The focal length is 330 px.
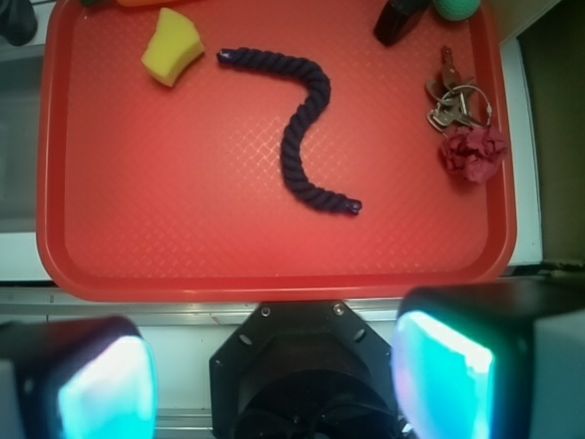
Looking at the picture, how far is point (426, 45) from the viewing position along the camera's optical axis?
1.003ft

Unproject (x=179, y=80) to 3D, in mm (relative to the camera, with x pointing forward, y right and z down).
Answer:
(287, -100, -124)

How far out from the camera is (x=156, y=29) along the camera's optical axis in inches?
10.62

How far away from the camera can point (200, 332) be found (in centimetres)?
28.0

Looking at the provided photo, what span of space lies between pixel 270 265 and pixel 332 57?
0.639 ft

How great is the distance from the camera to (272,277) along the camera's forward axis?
0.28 meters

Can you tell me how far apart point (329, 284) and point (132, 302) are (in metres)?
0.17

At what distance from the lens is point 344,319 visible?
0.27 metres

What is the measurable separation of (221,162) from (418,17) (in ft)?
0.70

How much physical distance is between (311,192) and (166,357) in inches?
7.43

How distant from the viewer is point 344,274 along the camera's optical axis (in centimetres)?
29.1

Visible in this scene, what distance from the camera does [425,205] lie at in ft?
0.98

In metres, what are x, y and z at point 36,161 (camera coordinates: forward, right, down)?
(0.276, -0.231, -0.052)

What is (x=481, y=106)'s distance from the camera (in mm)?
300

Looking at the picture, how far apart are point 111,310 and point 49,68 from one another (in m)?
0.22

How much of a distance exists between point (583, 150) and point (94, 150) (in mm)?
421

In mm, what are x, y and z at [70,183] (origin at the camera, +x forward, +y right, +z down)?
(276, -195, -31)

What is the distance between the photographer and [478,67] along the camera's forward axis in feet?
1.00
